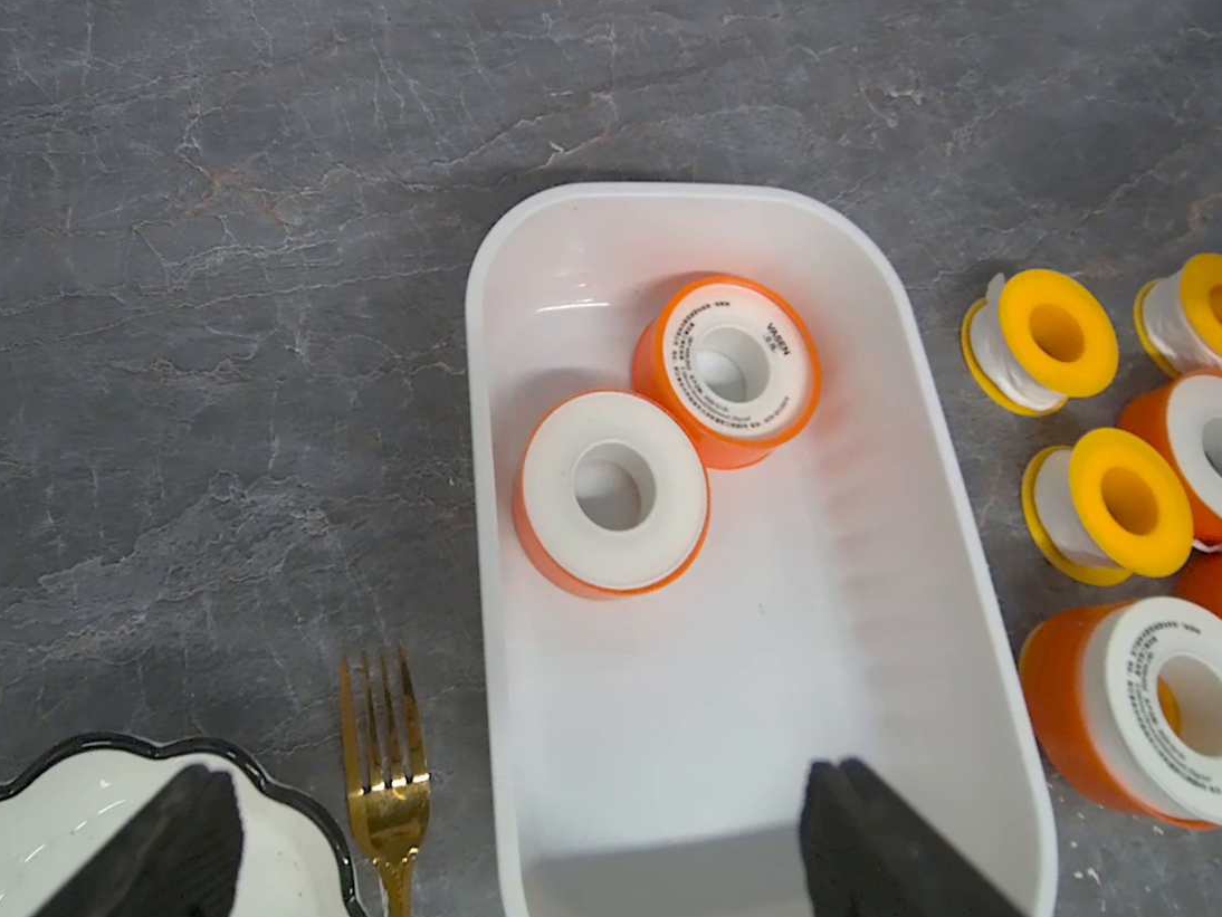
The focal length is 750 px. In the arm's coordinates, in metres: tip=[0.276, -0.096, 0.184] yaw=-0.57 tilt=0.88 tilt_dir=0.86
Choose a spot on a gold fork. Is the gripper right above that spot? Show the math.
Gold fork: at (387, 777)
Spot straight below the gripper: (429, 740)
Offset right in the image ≈ -0.014 m
Offset up in the image ≈ -0.010 m
Image right, in the arm's axes = (cos(yaw), sin(yaw)) = (cos(-0.57), sin(-0.57)) = (0.842, -0.540)
Image up, in the arm's axes = (-sin(yaw), cos(yaw)) = (0.540, 0.842)
Move = offset right × image right + offset up × image up = -0.014 × (0.842, -0.540) + (-0.010) × (0.540, 0.842) = (-0.017, -0.001) m
New position = tip + move = (0.276, -0.096) + (-0.017, -0.001) = (0.259, -0.097) m
Distance to move = √((-0.017)² + (-0.001)²) = 0.017 m
Lined up (within 0.02 m)? 0.017 < 0.02, so yes
